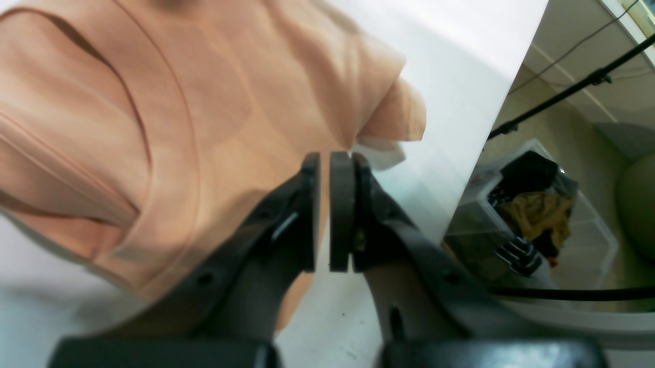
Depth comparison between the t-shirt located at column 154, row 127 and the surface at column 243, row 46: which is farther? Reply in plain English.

The more distant is the surface at column 243, row 46.

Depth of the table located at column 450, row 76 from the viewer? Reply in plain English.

Close to 247 mm.

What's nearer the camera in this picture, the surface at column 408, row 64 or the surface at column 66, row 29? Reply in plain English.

The surface at column 66, row 29, by the look of it.

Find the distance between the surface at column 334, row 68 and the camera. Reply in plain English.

Somewhere near 171 mm.

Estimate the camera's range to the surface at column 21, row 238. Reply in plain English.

It's 133 mm away.

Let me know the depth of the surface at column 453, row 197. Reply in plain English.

Depth: 219 mm.

